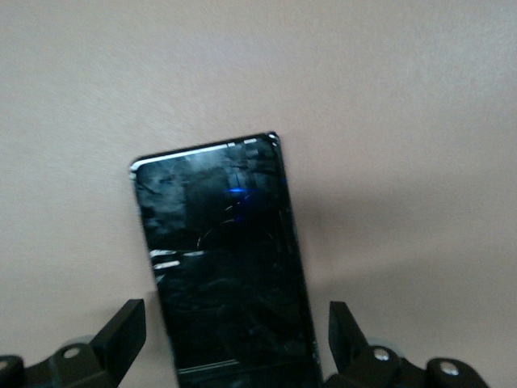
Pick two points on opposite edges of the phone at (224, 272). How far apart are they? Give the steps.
Physical span ≈ 7.1 cm
Edge pixels: (156, 285), (299, 258)
Span in pixels = √((299 - 156)² + (285 - 258)²) = 146 px
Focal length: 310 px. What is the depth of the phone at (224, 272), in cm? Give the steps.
Depth = focal length × physical span / span in pixels = 310 × 7.1 / 146 = 15.1 cm
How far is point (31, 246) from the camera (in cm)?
15.5
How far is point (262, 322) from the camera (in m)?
0.155
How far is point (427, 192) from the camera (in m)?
0.164
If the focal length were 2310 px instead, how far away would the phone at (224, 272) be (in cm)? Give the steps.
Depth = focal length × physical span / span in pixels = 2310 × 7.1 / 146 = 112.3 cm
